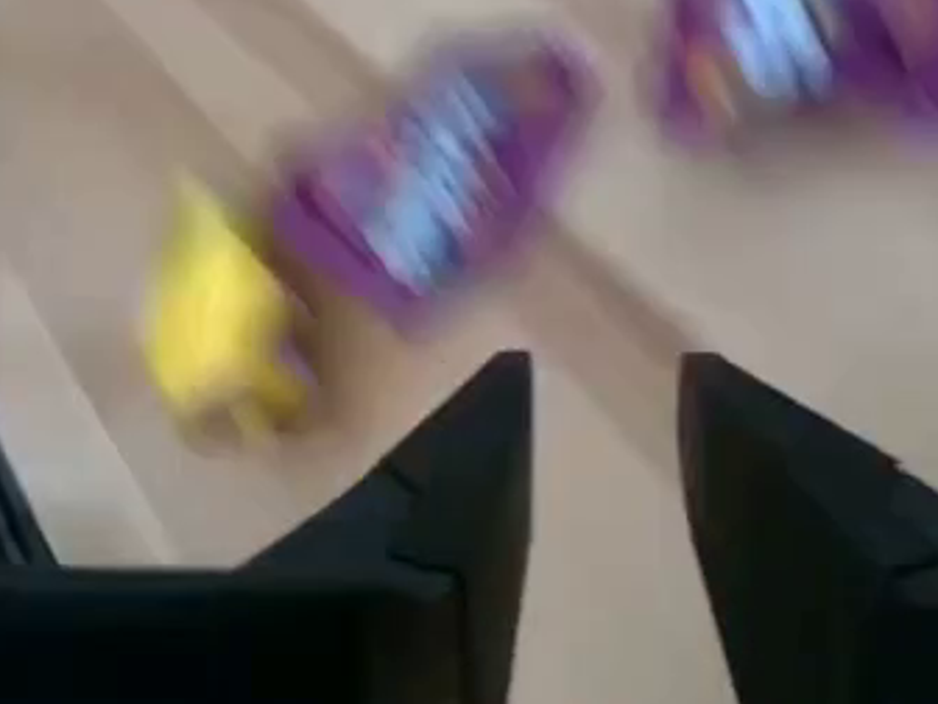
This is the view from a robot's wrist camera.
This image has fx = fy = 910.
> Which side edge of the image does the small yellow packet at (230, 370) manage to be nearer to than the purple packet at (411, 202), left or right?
Left
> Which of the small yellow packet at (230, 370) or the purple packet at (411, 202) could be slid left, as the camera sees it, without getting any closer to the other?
The small yellow packet
